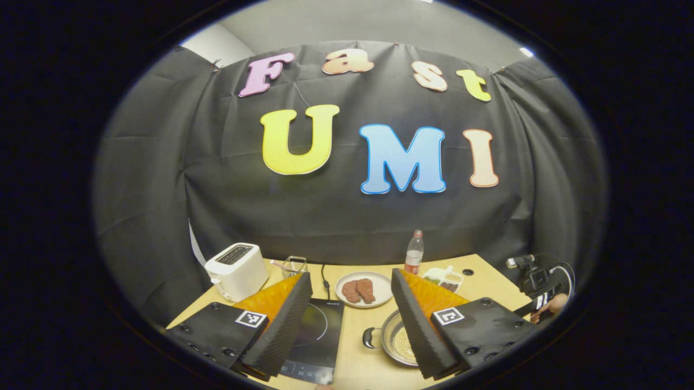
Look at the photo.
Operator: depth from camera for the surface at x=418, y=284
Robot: 0.109 m
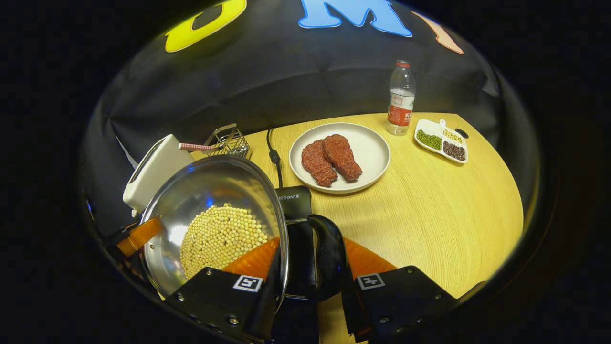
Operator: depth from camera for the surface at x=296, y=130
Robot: 0.421 m
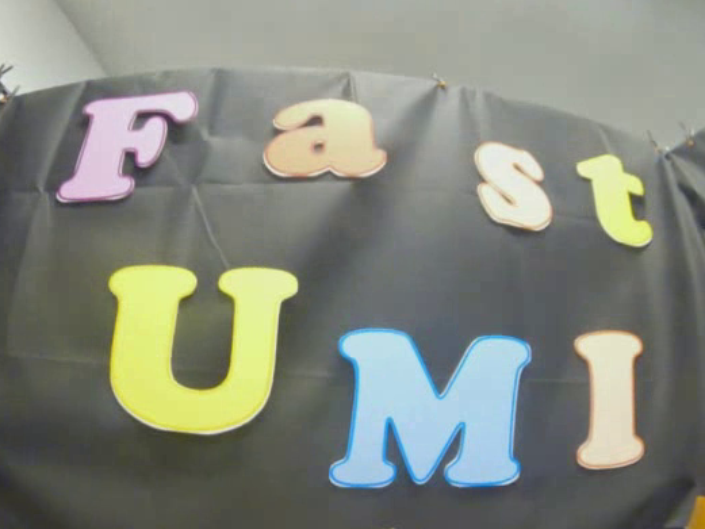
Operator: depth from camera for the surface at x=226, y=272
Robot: 0.763 m
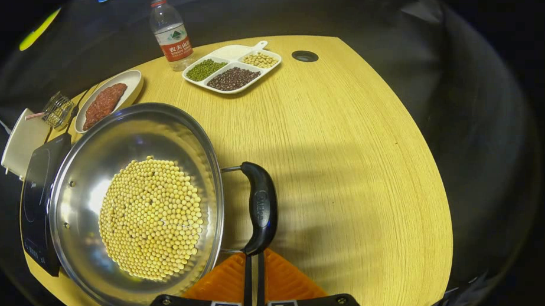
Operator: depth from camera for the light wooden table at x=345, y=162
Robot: 0.215 m
